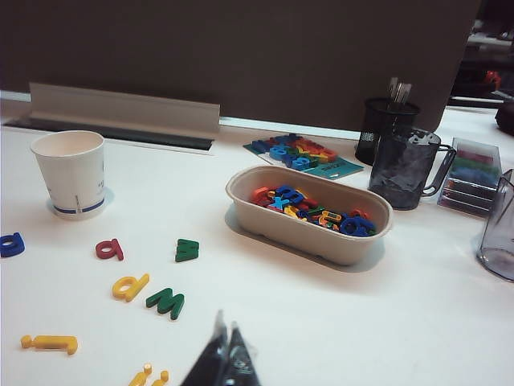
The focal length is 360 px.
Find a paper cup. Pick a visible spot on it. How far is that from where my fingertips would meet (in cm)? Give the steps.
Where the fingertips would meet: at (227, 334), depth ≈ 9.6 cm
Paper cup: at (68, 156), depth ≈ 37.3 cm
Forward = object depth − fingertip depth = 37.3 − 9.6 = 27.7 cm
Right of the fingertips ≈ -18.7 cm
Down from the fingertips ≈ -7.3 cm
Total distance = √(forward² + right² + down²) = √(27.7² + (-18.7)² + (-7.3)²) = 34.2 cm
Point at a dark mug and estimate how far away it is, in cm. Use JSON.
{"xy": [407, 150], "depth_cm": 47.0}
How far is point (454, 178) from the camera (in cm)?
52.1
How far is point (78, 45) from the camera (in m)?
0.689
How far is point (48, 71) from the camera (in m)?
0.721
